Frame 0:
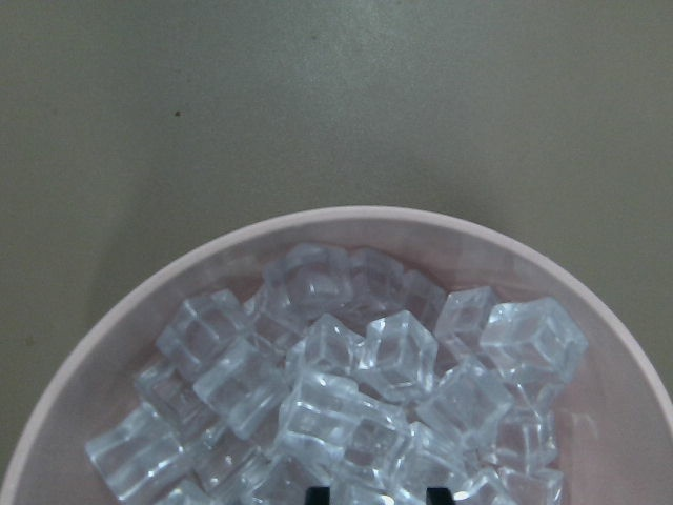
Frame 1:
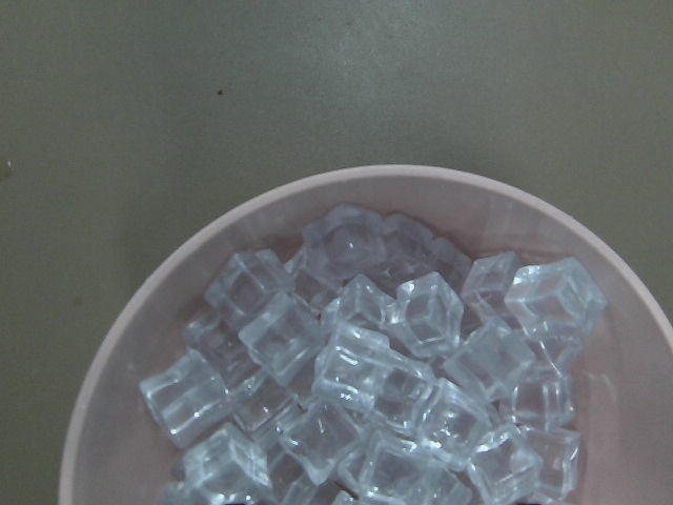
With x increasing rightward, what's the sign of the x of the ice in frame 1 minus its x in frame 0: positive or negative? negative
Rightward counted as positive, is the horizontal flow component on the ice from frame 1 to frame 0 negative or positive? positive
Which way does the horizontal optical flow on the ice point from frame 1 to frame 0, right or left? right
